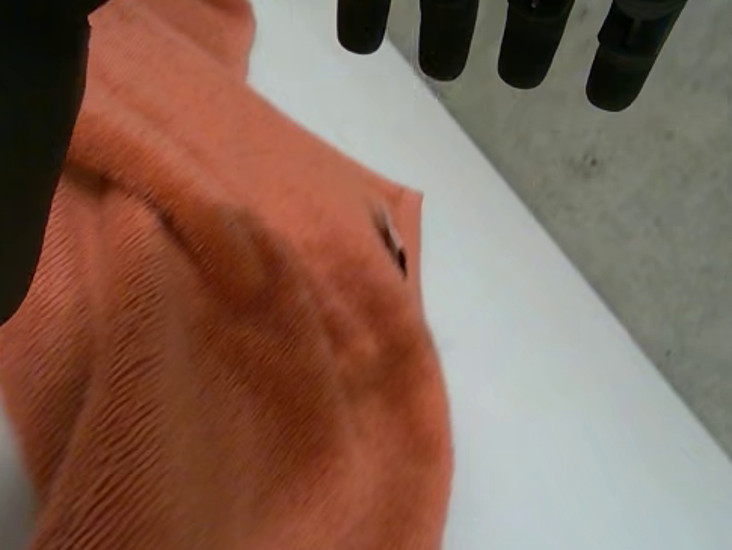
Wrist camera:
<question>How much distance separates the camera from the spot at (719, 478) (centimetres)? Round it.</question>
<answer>~52 cm</answer>
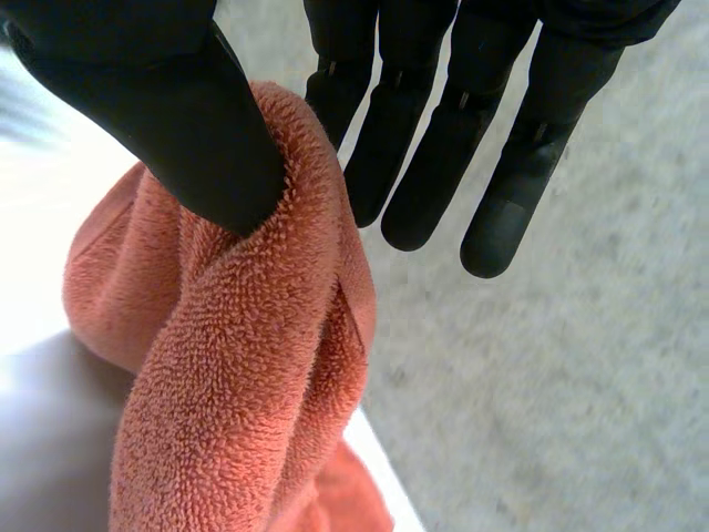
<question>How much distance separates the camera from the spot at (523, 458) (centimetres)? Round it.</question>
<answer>~54 cm</answer>
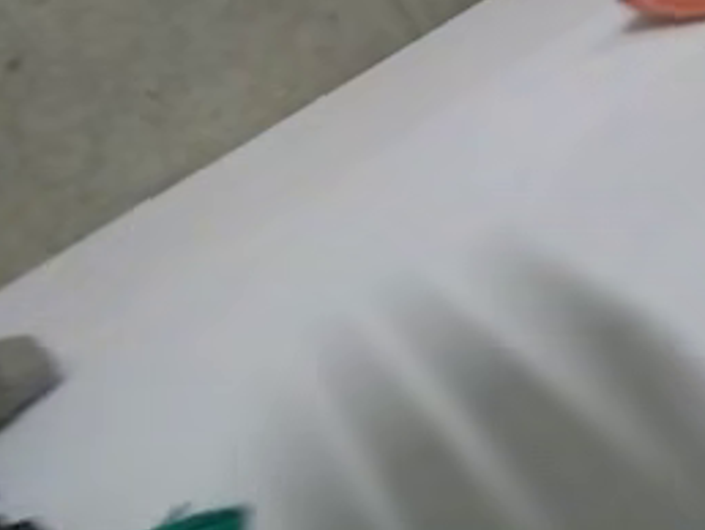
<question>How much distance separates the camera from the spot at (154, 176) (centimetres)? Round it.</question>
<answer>~62 cm</answer>
